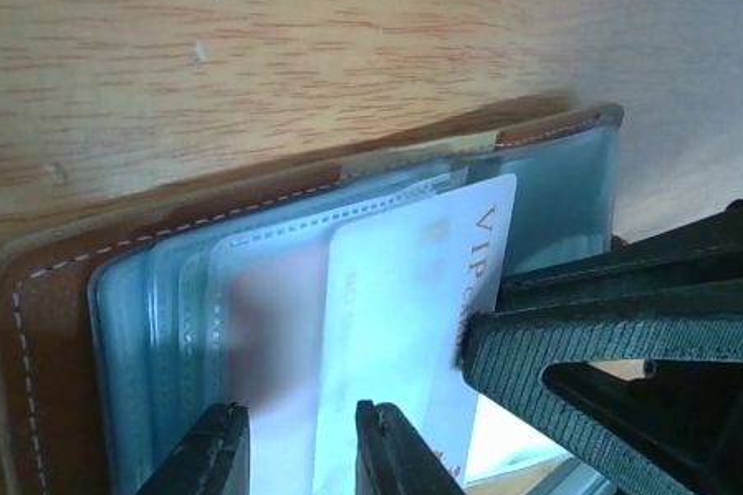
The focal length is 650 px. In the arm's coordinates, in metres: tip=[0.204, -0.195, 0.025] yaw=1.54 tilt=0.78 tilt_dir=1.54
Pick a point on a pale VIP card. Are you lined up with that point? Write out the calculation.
Pale VIP card: pixel (414, 267)
Spot straight below the gripper: (264, 409)
Gap right in the image ≈ 0.036 m
Gap up in the image ≈ 0.012 m
Image right, in the arm's axes = (cos(yaw), sin(yaw)) = (cos(1.54), sin(1.54)) = (0.031, 1.000)
Image up, in the arm's axes = (-sin(yaw), cos(yaw)) = (-1.000, 0.031)
Move = gap right · image right + gap up · image up = 0.036 · (0.031, 1.000) + 0.012 · (-1.000, 0.031) = (-0.011, 0.036) m
New position = tip + move = (0.204, -0.195) + (-0.011, 0.036) = (0.193, -0.159) m
Distance to move = √((-0.011)² + 0.036²) = 0.038 m
Lined up (within 0.02 m)? 0.038 ≥ 0.02, so no
